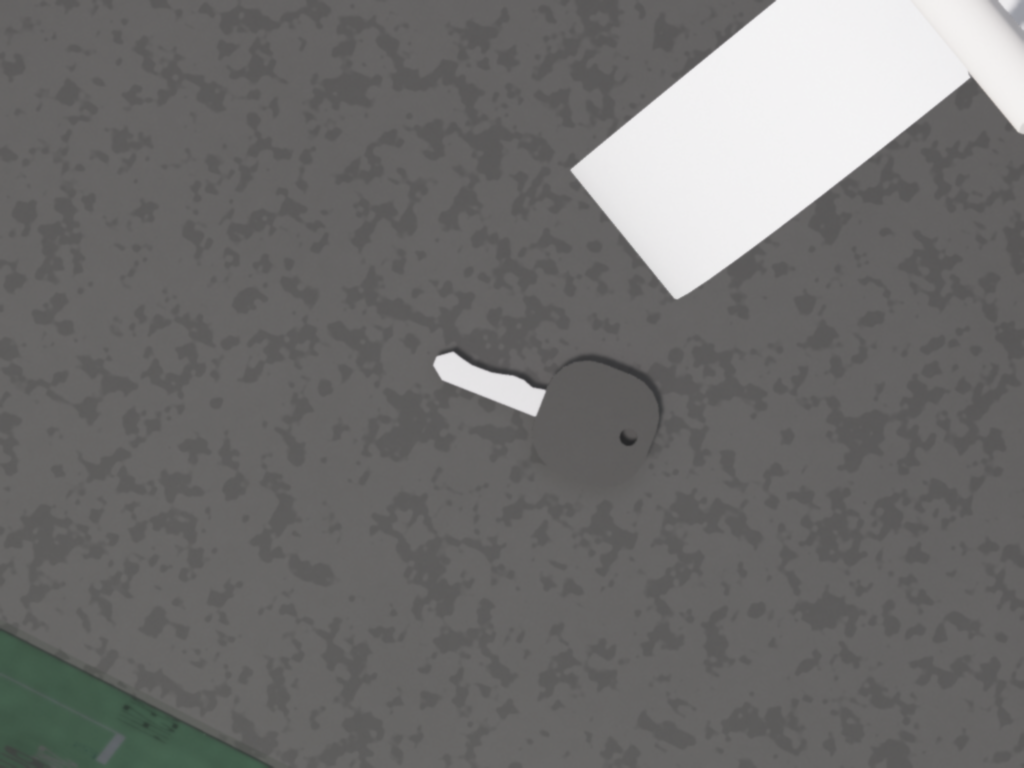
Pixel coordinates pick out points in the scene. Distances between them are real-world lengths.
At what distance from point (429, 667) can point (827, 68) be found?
1.412 feet

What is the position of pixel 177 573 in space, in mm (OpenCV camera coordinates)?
(-75, 43, 1009)

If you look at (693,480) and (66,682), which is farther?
(66,682)

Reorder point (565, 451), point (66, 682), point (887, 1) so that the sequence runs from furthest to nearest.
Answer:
point (66, 682), point (565, 451), point (887, 1)

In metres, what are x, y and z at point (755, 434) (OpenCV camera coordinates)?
(0.055, 0.011, 1.008)

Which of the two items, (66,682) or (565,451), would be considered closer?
(565,451)

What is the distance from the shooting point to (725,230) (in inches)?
24.25

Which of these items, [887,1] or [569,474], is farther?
[569,474]

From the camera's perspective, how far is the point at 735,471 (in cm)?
100.9

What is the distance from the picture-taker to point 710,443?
1008 mm

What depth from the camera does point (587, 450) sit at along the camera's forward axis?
100.5cm

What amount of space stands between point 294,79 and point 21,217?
2.71 inches

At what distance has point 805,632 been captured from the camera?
3.313 feet

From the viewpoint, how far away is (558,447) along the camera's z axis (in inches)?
39.55

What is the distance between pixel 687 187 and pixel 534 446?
0.39 metres

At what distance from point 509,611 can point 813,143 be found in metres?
0.42

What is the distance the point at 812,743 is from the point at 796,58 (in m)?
0.43

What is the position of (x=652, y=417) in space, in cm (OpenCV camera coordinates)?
(3.1, 0.8, 100.4)

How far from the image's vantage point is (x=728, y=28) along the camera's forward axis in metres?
1.00

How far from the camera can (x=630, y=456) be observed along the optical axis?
100.5cm

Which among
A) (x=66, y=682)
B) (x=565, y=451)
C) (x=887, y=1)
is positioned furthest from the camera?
(x=66, y=682)

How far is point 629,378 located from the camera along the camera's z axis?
1.00m

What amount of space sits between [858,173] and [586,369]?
7.5 centimetres
